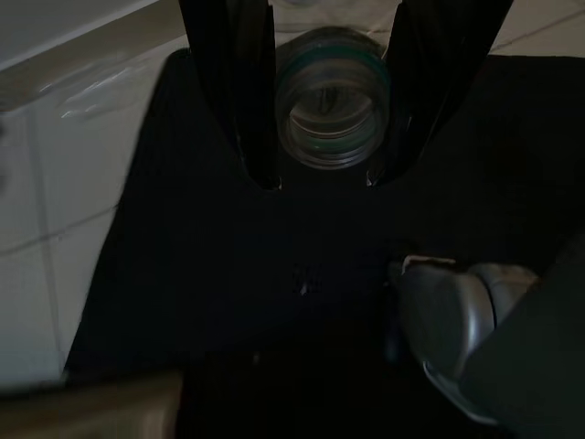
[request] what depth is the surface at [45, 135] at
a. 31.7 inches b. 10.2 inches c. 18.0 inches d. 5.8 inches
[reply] a
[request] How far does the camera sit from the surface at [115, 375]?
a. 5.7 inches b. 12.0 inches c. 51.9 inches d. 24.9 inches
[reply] d
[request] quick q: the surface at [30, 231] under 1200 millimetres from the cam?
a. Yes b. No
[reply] a
